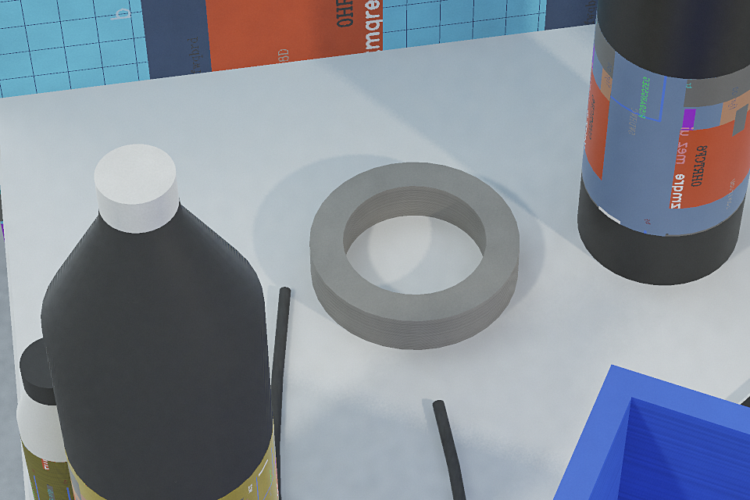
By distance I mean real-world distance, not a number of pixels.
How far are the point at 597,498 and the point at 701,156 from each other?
25.4cm

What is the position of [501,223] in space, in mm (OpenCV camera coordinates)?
(68, -14, 1171)

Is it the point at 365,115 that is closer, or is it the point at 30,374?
the point at 30,374

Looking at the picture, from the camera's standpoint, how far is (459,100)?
1.264m

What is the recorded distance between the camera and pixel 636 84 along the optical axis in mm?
1070

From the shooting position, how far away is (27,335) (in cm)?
115.4

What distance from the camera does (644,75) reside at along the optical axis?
1.062 meters

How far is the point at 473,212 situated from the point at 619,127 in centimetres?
11.3

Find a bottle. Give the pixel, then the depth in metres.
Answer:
[158, 348], 0.830 metres

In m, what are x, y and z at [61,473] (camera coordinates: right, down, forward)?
(-0.146, 0.104, 1.021)

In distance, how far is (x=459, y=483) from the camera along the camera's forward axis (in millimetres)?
1084

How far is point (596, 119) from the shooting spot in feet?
3.668

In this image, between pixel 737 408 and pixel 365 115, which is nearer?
pixel 737 408

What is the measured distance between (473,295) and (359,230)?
8.9 centimetres

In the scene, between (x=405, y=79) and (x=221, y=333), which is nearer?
(x=221, y=333)

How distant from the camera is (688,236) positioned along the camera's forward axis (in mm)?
1144

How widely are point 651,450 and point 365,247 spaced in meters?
0.298

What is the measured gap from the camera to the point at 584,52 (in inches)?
50.73
